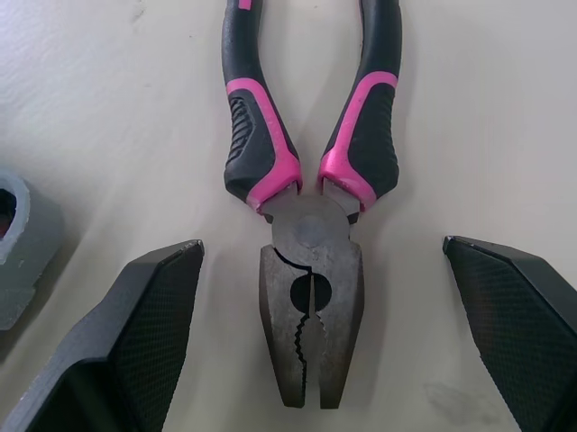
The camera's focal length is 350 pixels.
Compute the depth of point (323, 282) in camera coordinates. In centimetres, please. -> 9 centimetres
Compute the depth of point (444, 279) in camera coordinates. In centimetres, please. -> 10 centimetres
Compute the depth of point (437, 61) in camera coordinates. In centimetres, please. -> 13 centimetres
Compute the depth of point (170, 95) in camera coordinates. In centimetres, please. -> 14 centimetres
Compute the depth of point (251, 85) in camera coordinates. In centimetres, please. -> 12 centimetres
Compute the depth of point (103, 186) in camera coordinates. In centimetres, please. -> 12 centimetres
